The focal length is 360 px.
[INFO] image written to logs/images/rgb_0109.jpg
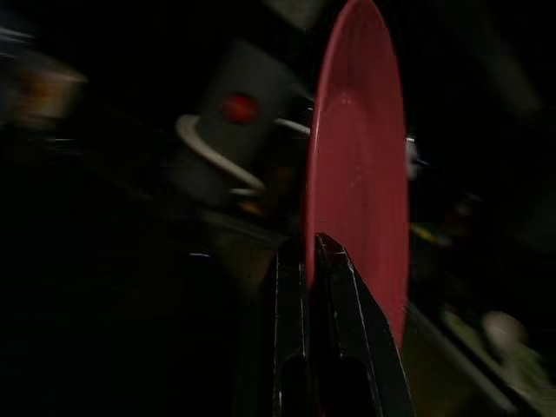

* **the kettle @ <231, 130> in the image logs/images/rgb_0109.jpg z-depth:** 0.537 m
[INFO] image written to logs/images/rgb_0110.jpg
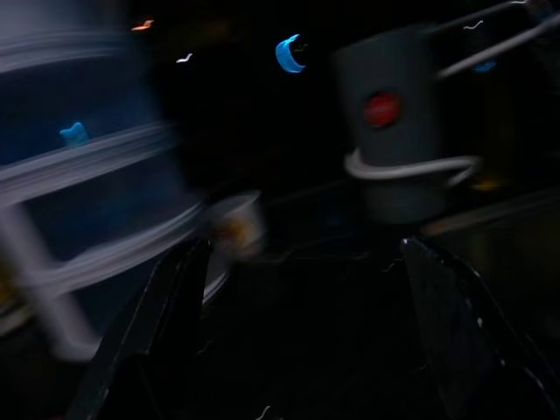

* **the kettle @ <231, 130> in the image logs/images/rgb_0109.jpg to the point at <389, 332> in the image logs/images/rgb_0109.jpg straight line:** 0.495 m
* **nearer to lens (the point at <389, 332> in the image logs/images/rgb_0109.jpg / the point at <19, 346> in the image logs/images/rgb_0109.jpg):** the point at <389, 332> in the image logs/images/rgb_0109.jpg
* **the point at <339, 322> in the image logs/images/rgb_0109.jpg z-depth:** 0.071 m
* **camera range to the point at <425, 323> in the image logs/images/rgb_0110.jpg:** 0.094 m
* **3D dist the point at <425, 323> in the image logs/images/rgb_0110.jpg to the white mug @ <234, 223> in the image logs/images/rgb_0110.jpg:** 0.430 m
